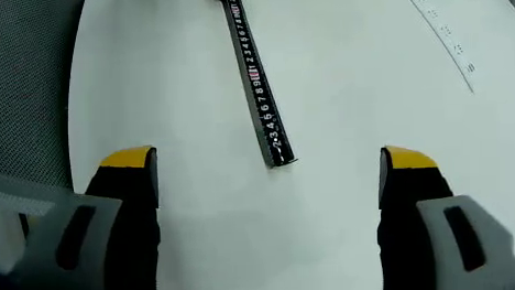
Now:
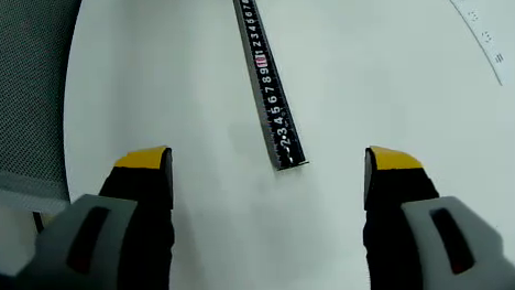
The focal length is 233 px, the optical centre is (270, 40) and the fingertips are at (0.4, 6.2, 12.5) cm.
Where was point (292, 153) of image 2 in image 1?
[283, 153]
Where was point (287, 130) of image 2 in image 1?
[278, 133]
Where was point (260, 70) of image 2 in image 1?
[253, 82]
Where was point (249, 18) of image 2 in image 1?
[242, 36]
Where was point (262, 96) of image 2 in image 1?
[256, 105]
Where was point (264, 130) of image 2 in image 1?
[258, 134]
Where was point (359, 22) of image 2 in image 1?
[340, 39]
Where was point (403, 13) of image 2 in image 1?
[380, 31]
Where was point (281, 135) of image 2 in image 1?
[273, 137]
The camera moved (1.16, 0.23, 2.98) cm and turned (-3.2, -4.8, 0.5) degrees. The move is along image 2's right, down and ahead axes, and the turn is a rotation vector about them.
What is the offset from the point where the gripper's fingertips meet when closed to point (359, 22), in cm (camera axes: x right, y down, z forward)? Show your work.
In image 1: (340, 39)
Lens distortion: small
With the camera's turn undone = (340, 39) rotated by (3.2, 4.8, -0.5) degrees = (362, 25)
Disparity in x = 362 − 359 = 3 px, too small to triangulate
Depth ≈ 26.1 cm
Right of the camera ≈ 10.5 cm
Down from the camera ≈ -2.1 cm
Offset = (right, down, depth) − fingertips = (10.5, -2.1, 26.1) − (0.4, 6.2, 12.5) = (10.1, -8.3, 13.6) cm
Between the fingers? no
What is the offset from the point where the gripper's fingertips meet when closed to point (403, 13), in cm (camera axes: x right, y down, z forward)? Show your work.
In image 1: (380, 31)
Lens distortion: too large to triangulate
Depth ≈ 27.3 cm
Right of the camera ≈ 17.8 cm
Down from the camera ≈ -3.6 cm
Offset = (right, down, depth) − fingertips = (17.8, -3.6, 27.3) − (0.4, 6.2, 12.5) = (17.4, -9.8, 14.8) cm
Between the fingers? no
